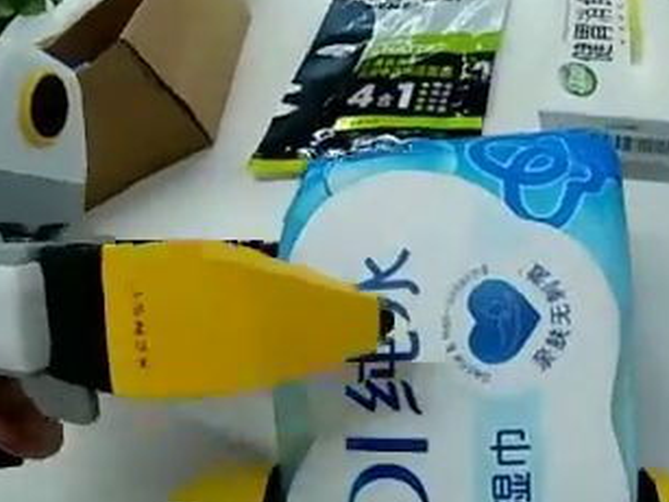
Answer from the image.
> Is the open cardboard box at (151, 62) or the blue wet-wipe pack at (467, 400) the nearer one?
the blue wet-wipe pack
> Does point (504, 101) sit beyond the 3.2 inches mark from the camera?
yes
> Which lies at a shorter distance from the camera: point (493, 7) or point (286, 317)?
point (286, 317)
